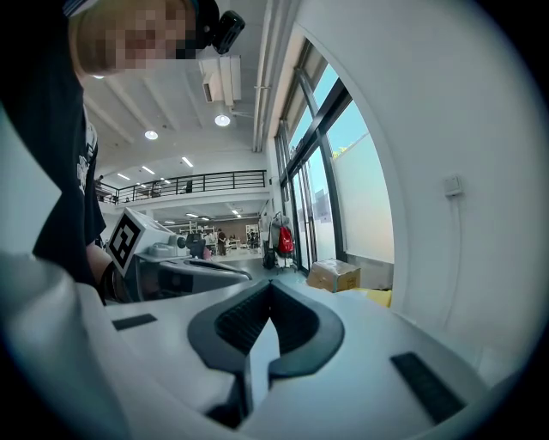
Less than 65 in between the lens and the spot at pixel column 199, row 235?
no
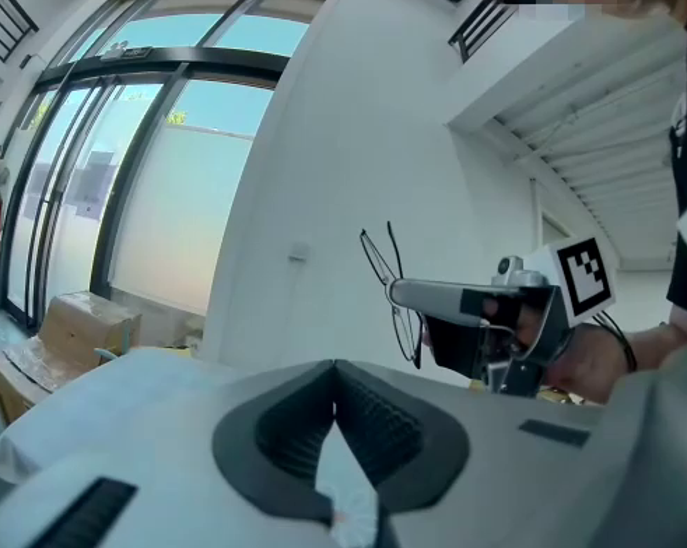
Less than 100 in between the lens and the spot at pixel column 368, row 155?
yes
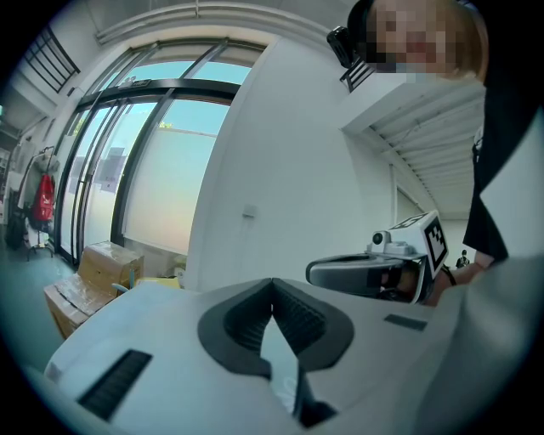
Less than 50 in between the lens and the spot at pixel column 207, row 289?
yes
